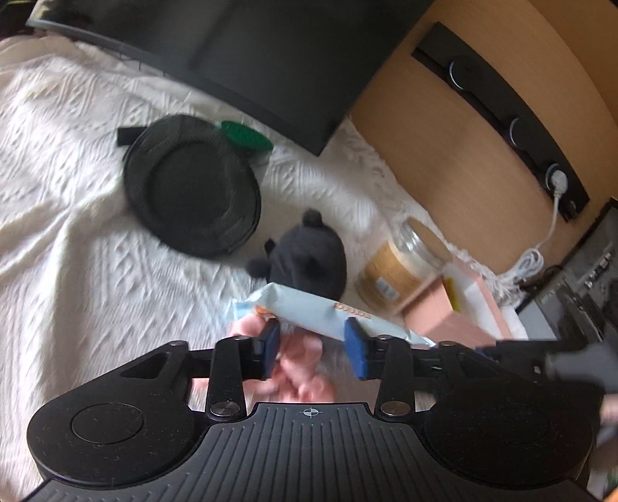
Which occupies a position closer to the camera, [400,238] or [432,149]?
[400,238]

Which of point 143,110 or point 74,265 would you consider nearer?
point 74,265

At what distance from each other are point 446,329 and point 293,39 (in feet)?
1.303

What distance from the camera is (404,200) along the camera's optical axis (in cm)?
47.9

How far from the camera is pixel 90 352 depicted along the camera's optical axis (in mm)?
127

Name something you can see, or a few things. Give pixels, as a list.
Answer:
- pale blue tissue pack [328, 311]

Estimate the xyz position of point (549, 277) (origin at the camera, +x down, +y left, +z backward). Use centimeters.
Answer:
(4.7, -52.9, -47.2)

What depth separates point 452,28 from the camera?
33.1cm

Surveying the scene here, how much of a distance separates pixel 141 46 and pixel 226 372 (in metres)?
0.462

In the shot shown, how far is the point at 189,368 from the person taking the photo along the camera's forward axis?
0.081 m

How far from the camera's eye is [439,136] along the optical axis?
443 mm

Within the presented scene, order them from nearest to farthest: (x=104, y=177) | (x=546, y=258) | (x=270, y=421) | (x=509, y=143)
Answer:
(x=270, y=421) → (x=104, y=177) → (x=509, y=143) → (x=546, y=258)

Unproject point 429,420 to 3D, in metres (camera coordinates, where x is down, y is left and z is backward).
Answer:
(0.037, -0.027, -0.053)

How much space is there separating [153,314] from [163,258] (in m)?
0.055

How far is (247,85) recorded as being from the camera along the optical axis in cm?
31.7

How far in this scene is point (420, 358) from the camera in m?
0.087

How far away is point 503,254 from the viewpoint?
53.2 cm

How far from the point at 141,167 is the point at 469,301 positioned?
0.566m
